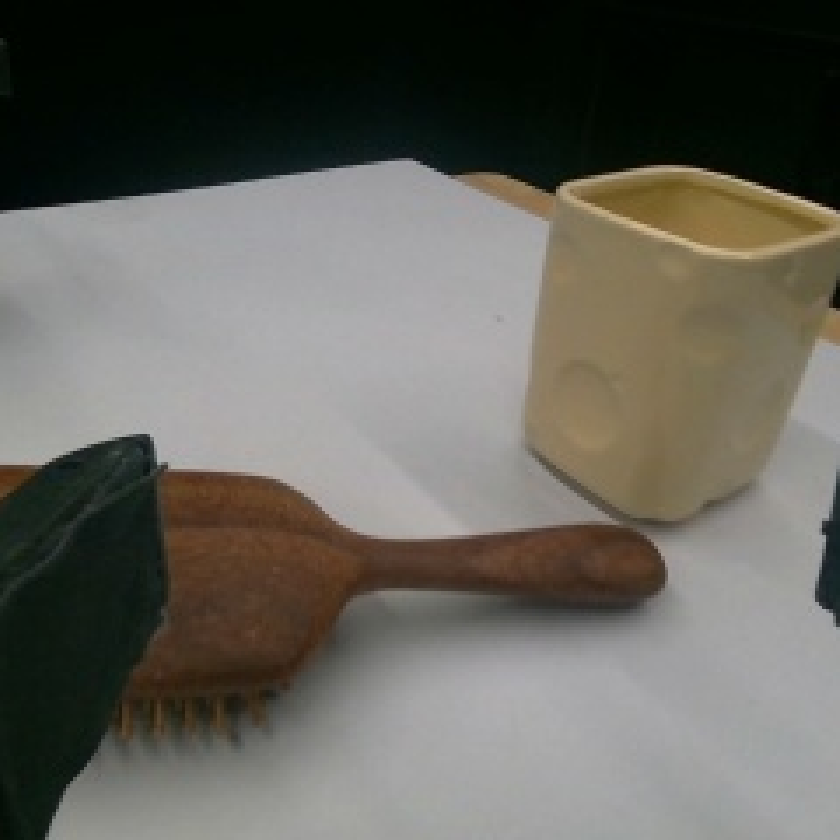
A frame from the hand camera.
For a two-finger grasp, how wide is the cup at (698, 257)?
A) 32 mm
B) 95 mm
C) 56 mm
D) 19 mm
B

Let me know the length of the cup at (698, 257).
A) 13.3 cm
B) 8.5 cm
A

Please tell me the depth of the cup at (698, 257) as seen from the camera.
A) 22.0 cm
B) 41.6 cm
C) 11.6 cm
A

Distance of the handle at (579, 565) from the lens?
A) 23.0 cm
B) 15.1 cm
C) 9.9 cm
A

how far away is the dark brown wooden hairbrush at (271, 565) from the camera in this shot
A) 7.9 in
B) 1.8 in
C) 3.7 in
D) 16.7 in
A

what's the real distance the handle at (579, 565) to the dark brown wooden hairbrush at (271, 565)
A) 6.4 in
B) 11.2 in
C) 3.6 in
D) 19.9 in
C

